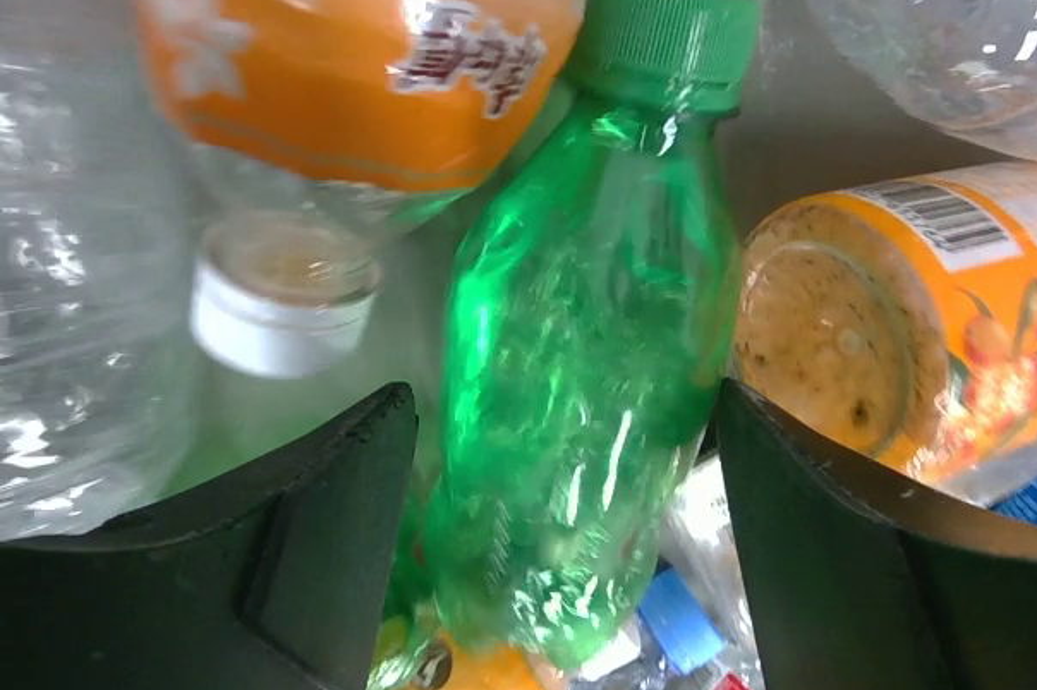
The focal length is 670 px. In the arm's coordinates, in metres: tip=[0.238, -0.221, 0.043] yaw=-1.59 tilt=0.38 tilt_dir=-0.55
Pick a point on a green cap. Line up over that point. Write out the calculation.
Green cap: at (667, 40)
Going straight down, the gripper lands at: (562, 398)
Error right in the picture: about 0.015 m
Error up in the picture: about 0.076 m
Picture right, in the arm's axes = (cos(yaw), sin(yaw)) = (cos(-1.59), sin(-1.59)) = (-0.019, -1.000)
Picture up, in the arm's axes = (-sin(yaw), cos(yaw)) = (1.000, -0.019)
Move = error right * picture right + error up * picture up = 0.015 * (-0.019, -1.000) + 0.076 * (1.000, -0.019) = (0.076, -0.016) m
New position = tip + move = (0.238, -0.221) + (0.076, -0.016) = (0.314, -0.237) m
Length of the move = sqrt(0.076^2 + (-0.016)^2) = 0.078 m
Lined up to begin with (within 0.02 m)? 0.078 >= 0.02, so no
